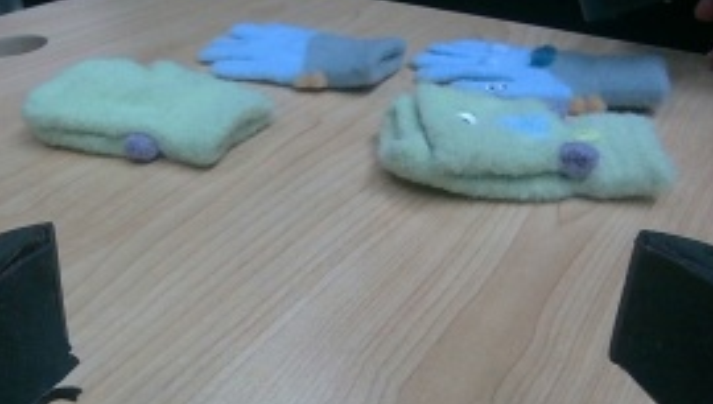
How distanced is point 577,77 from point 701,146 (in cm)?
6.9

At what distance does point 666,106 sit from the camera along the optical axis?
0.333 meters

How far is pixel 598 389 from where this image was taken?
165 millimetres

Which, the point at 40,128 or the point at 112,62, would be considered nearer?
the point at 40,128

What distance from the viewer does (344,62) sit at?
33.3 cm

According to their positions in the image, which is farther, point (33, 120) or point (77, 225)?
point (33, 120)

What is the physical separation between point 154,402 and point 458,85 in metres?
0.244

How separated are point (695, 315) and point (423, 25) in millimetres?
395

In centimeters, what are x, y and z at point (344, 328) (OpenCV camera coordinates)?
(-0.4, 4.0, 17.8)

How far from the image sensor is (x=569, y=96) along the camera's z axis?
31.4cm

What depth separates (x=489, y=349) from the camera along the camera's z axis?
0.572ft

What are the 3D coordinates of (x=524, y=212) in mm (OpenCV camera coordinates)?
(66, 5, 238)

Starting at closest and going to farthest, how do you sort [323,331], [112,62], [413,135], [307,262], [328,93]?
[323,331] → [307,262] → [413,135] → [112,62] → [328,93]

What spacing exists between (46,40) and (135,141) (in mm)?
222

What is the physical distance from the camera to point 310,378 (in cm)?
16.0

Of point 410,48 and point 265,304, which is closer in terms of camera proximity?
point 265,304

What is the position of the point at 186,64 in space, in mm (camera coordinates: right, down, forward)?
(-112, -90, 370)

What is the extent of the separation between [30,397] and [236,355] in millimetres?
94

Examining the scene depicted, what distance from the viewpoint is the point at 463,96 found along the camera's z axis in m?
0.270

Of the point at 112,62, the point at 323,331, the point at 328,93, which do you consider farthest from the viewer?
the point at 328,93

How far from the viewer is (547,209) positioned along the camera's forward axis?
0.791 ft

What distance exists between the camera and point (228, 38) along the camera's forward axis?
38.8cm
